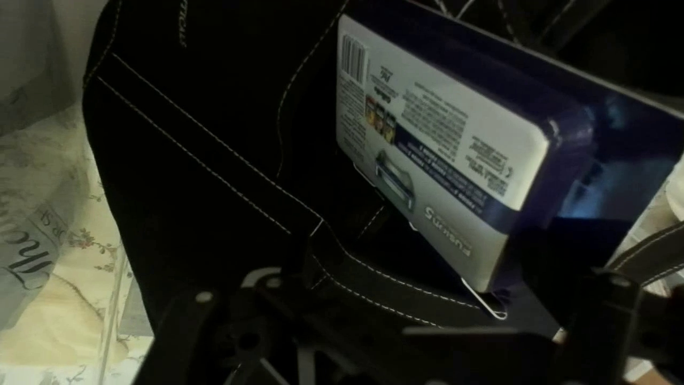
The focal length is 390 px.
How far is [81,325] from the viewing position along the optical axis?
568 mm

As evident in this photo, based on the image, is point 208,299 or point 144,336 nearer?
point 208,299

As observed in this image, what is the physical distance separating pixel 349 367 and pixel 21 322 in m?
0.664

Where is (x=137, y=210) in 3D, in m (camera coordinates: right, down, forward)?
(-0.174, 0.012, 0.327)

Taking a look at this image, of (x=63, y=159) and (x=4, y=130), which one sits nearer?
(x=4, y=130)

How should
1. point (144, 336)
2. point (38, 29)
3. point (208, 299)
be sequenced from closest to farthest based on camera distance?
point (208, 299) → point (38, 29) → point (144, 336)

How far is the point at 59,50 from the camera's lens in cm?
36.2

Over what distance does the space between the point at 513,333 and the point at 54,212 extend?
1.447 feet

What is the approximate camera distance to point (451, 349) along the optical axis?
0.296 feet

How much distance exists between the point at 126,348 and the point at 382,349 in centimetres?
32.2

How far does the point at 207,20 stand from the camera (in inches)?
9.76

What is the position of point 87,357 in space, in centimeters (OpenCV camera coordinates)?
(-40.2, 25.3, 61.2)

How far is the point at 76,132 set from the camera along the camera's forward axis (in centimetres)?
41.8

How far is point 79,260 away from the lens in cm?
52.9

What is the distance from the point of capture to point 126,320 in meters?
0.334

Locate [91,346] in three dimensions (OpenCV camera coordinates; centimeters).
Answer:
(-38.4, 22.8, 59.5)

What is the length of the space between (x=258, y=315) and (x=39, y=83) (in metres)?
0.344

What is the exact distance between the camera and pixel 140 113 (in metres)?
0.324

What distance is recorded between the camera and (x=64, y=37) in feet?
1.181

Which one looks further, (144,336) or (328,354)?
(144,336)

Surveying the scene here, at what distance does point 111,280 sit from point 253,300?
541 mm

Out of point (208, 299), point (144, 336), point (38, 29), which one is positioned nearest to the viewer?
point (208, 299)

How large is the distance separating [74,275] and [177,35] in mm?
432
